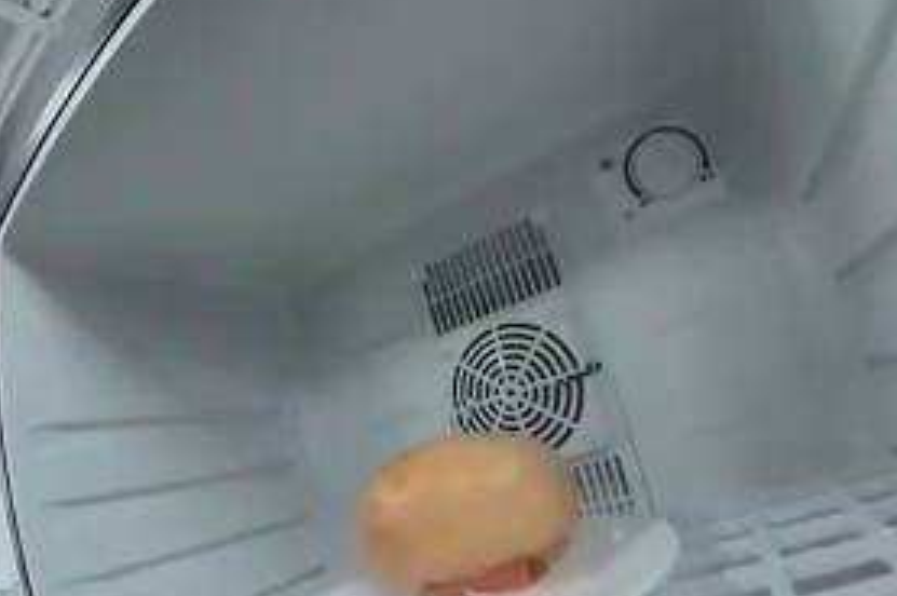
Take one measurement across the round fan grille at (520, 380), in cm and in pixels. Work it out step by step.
Actual size ≈ 8.1 cm
Edge pixels: (454, 369), (585, 392)
Size in the image = √((585 − 454)² + (392 − 369)²) = 133 px
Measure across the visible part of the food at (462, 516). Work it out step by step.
Actual size ≈ 8.7 cm
Edge pixels: (357, 516), (574, 516)
Size in the image = 574 − 357 = 217 px
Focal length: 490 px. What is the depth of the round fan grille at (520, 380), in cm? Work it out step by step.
Depth = focal length × actual size ÷ size in the image = 490 × 8.1 ÷ 133 = 29.8 cm
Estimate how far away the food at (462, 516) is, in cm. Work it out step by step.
Depth = focal length × actual size ÷ size in the image = 490 × 8.7 ÷ 217 = 19.6 cm
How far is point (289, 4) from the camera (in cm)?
14.6
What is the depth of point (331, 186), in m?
0.260
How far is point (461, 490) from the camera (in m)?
0.181
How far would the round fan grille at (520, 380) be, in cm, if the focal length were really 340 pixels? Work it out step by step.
Depth = focal length × actual size ÷ size in the image = 340 × 8.1 ÷ 133 = 20.7 cm
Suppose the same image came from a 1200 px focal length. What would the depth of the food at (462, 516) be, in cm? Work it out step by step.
Depth = focal length × actual size ÷ size in the image = 1200 × 8.7 ÷ 217 = 48.1 cm
